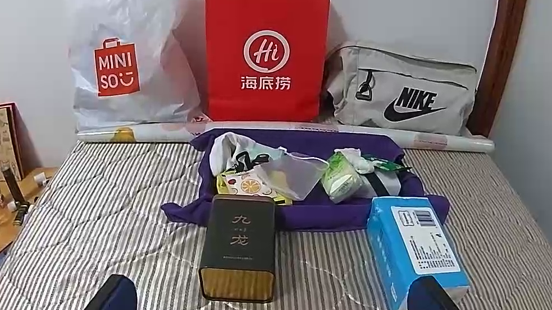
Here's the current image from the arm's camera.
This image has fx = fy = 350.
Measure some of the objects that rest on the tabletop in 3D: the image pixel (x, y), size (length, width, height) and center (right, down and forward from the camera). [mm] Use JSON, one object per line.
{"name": "dark green box", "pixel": [237, 263], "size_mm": [111, 78, 65], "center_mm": [-43, 114, 394]}

